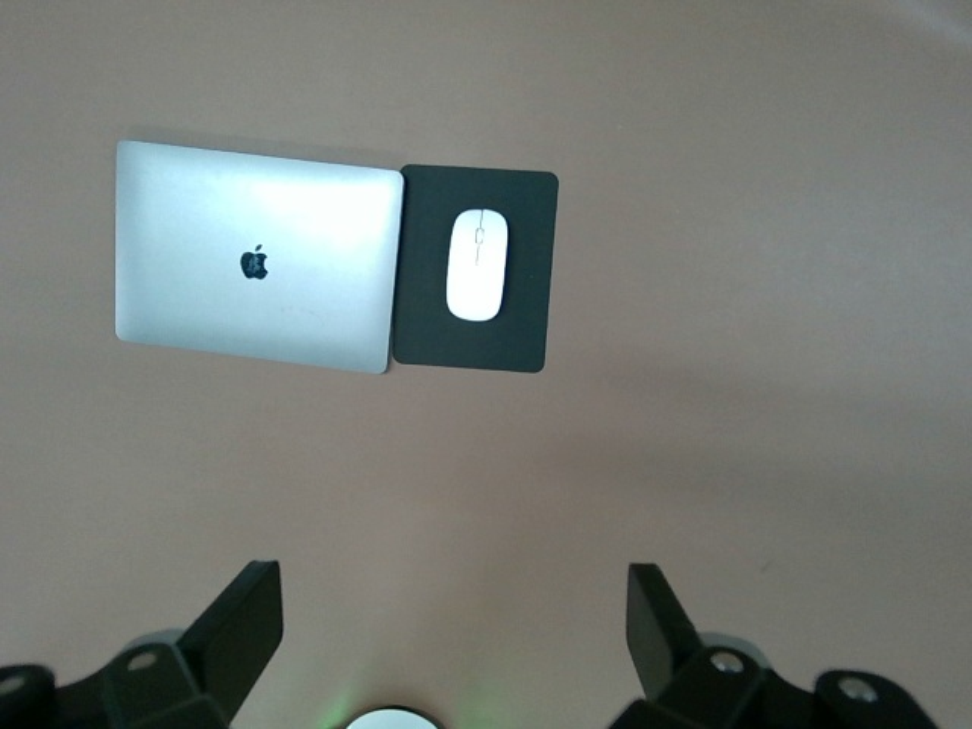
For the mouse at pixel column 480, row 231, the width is 0.06 m.
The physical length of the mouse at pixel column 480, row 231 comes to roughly 0.12 m.
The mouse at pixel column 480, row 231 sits 0.61 m from the camera.
